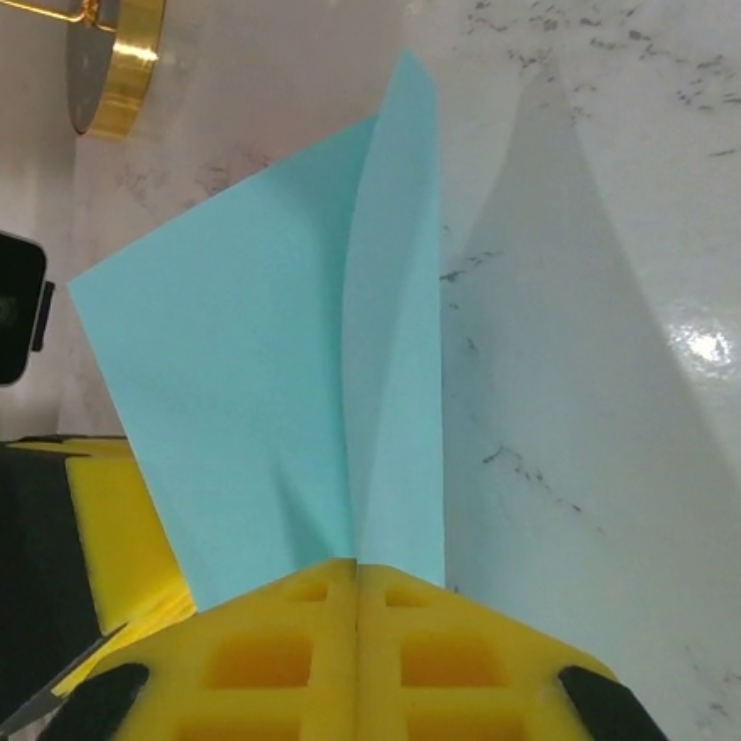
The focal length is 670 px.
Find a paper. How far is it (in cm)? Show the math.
Pixel: (265, 329)
Edges: (97, 356), (438, 317)
Size in the image = √((438 − 97)² + (356 − 317)²) = 343 px
Real size ≈ 6.1 cm
Distance from the camera = focal length × real size / size in the image = 670 × 6.1 / 343 = 11.9 cm
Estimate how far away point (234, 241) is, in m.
0.113
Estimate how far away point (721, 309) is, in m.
0.093
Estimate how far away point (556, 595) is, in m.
0.116
